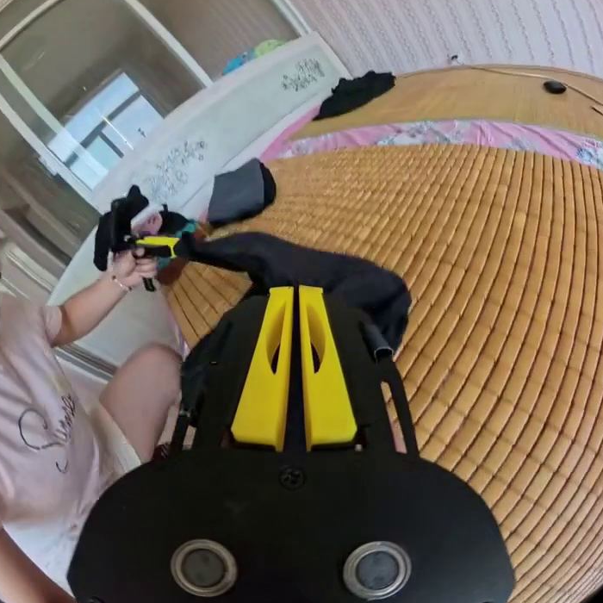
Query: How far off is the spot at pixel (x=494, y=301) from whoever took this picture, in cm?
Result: About 30.5 cm
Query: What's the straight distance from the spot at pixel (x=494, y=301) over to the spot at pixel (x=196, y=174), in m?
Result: About 1.490 m
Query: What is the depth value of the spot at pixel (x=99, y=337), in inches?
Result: About 52.0 in
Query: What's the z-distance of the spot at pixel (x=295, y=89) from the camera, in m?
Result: About 1.285 m
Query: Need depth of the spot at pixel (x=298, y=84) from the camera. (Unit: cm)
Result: About 127.8 cm
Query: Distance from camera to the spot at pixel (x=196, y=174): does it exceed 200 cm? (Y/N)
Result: N
